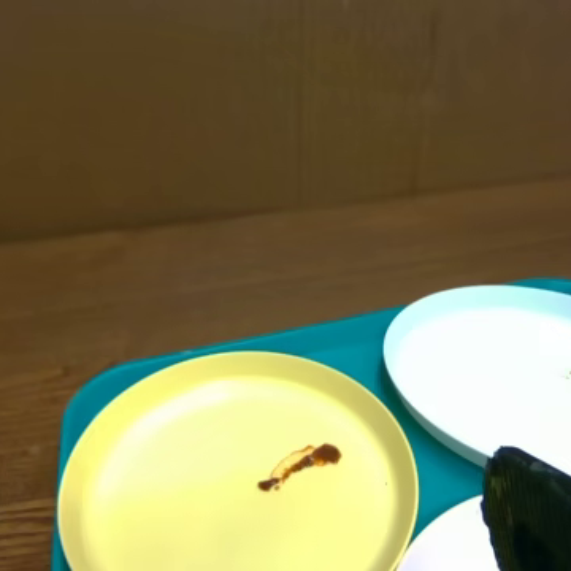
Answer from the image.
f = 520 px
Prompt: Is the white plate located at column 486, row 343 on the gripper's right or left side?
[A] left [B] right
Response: B

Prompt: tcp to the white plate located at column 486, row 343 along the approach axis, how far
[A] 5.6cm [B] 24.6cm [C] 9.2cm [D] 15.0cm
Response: B

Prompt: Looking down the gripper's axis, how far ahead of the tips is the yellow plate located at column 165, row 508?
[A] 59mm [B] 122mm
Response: B

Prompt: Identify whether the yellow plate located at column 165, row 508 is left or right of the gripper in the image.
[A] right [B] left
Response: B

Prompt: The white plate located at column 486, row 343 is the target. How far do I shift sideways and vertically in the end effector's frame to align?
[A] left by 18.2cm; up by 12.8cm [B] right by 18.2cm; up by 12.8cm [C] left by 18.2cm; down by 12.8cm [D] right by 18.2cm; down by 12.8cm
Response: D

